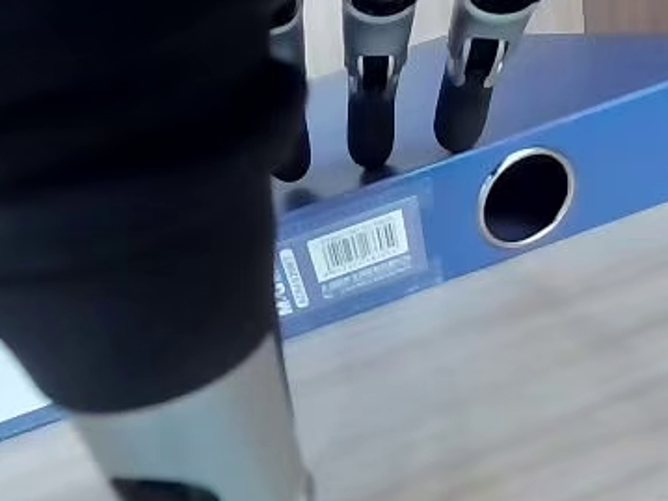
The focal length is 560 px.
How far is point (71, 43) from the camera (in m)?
0.039
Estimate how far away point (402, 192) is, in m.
0.147
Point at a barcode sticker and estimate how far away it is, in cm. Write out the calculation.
Position in the image: (373, 241)
Opposite edges: (313, 262), (405, 230)
Apparent span = √((405 − 313)² + (262 − 230)²) = 97 px
True span ≈ 2.6 cm
Depth = focal length × true span / apparent span = 560 × 2.6 / 97 = 15.0 cm
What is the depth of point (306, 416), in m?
0.122
